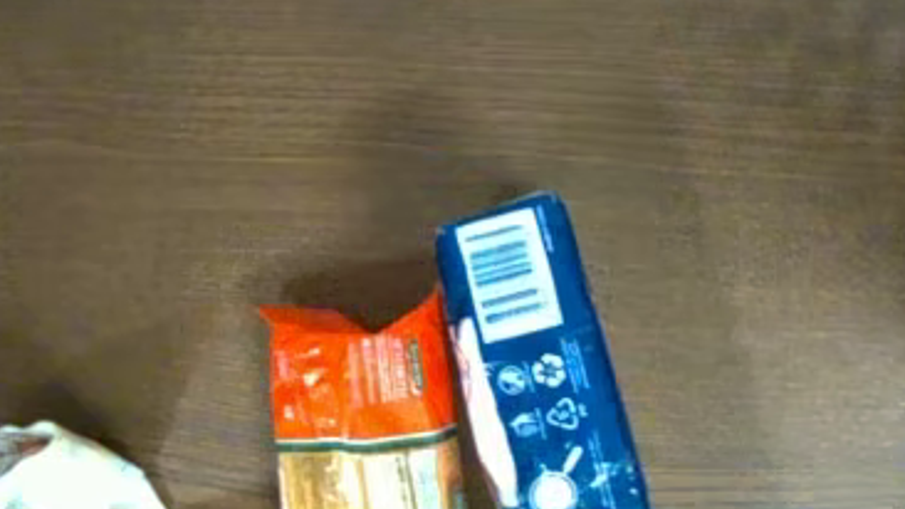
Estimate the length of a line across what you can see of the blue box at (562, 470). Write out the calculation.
Actual span ≈ 5.5 cm
Endpoints: (493, 489), (634, 451)
Apparent span = sqrt((634 - 493)^2 + (489 - 451)^2) = 146 px
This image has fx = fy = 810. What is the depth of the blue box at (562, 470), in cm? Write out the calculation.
Distance = focal length * actual span / apparent span = 810 * 5.5 / 146 = 30.5 cm
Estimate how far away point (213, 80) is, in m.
0.40
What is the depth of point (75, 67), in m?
0.40
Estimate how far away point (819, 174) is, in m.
0.38
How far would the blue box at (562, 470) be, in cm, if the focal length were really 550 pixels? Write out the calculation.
Distance = focal length * actual span / apparent span = 550 * 5.5 / 146 = 20.7 cm
